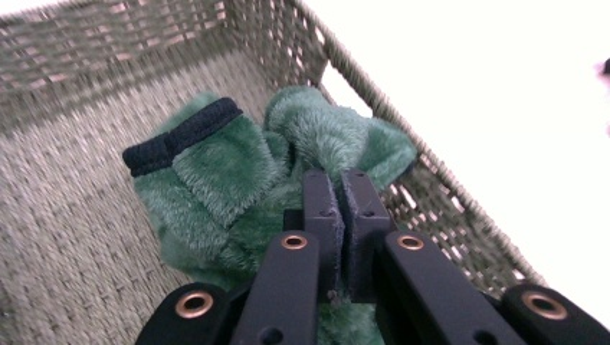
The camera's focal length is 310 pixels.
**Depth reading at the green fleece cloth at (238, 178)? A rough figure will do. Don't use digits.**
Six inches

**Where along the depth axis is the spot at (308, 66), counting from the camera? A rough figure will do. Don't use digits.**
Nine inches

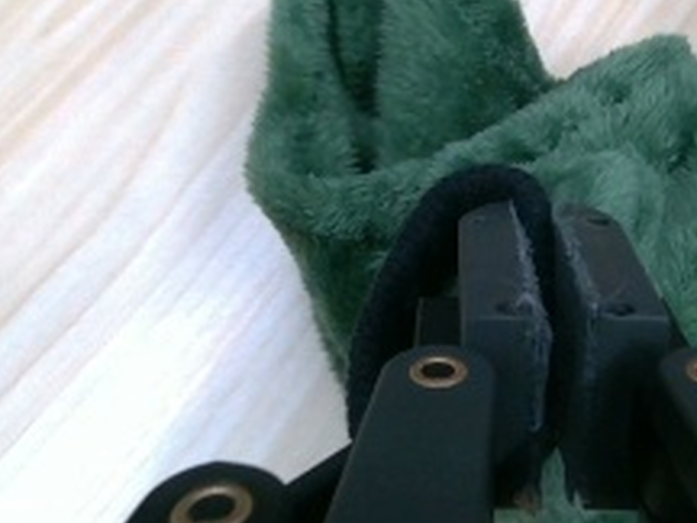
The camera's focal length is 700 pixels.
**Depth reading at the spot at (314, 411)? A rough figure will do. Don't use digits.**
Seven inches

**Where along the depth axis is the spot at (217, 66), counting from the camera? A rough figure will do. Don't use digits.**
Nine inches

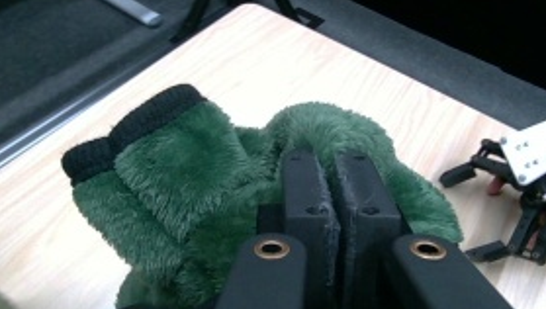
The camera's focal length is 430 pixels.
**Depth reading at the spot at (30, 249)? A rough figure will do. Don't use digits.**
Seventeen inches

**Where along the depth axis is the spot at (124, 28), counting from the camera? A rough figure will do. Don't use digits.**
Sixty-six inches

